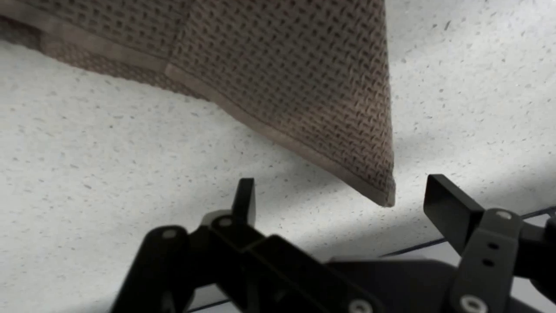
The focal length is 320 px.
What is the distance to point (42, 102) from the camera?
157mm

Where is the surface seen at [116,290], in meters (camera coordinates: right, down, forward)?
(-0.164, 0.137, 0.317)

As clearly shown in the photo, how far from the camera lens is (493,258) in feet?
0.275

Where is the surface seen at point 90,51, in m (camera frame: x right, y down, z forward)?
(-0.078, -0.041, 0.130)

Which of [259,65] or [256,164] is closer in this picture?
[259,65]

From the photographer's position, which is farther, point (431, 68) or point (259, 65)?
point (431, 68)

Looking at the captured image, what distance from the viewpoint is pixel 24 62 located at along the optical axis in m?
0.142

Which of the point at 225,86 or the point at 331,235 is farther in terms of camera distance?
the point at 331,235

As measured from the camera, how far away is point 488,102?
193 millimetres

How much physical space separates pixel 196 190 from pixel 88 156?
6.9cm

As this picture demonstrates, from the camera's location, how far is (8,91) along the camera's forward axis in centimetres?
15.1

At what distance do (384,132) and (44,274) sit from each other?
1.012 feet

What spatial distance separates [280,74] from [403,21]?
65 mm

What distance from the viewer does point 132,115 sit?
16.9 cm

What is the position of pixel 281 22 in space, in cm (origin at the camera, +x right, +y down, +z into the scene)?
(0.0, -4.9, 12.0)

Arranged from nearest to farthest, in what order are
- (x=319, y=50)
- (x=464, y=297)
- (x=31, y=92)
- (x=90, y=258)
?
(x=464, y=297)
(x=319, y=50)
(x=31, y=92)
(x=90, y=258)

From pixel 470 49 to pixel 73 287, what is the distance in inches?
14.67

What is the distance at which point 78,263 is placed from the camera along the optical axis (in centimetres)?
27.2

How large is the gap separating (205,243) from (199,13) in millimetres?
87

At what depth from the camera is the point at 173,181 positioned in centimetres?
21.1

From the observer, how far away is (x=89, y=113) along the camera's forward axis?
165 mm

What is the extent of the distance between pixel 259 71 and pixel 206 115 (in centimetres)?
5.2

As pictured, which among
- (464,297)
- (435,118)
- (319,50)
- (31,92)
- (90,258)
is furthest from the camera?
(90,258)
